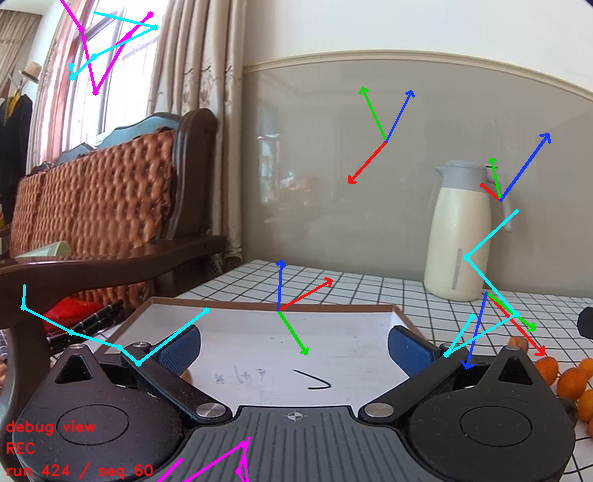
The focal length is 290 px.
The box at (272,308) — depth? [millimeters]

352 millimetres.

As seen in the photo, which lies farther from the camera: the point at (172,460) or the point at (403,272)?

The point at (403,272).

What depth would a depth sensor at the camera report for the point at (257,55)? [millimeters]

713 millimetres.

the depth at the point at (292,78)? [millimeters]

677 millimetres.

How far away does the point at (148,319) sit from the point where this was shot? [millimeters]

323 millimetres.

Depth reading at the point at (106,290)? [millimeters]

642 millimetres.

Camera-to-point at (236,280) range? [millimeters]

575 millimetres.

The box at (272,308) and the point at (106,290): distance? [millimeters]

564 millimetres.

